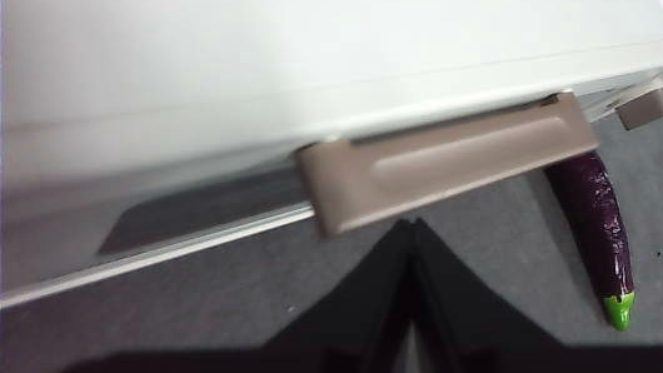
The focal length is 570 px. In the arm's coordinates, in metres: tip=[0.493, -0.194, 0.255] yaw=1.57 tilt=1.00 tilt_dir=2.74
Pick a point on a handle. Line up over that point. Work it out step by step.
Handle: pixel (365, 182)
Spot straight below the gripper: (357, 288)
Offset right in the image ≈ 0.008 m
Offset up in the image ≈ 0.036 m
Image right, in the arm's axes = (cos(yaw), sin(yaw)) = (cos(1.57), sin(1.57)) = (0.001, 1.000)
Image up, in the arm's axes = (-sin(yaw), cos(yaw)) = (-1.000, 0.001)
Move = offset right · image right + offset up · image up = 0.008 · (0.001, 1.000) + 0.036 · (-1.000, 0.001) = (-0.036, 0.008) m
Goal = tip + move = (0.493, -0.194) + (-0.036, 0.008) = (0.457, -0.186) m
Distance to move = √((-0.036)² + 0.008²) = 0.037 m
Lined up to begin with (within 0.02 m)? 0.037 ≥ 0.02, so no
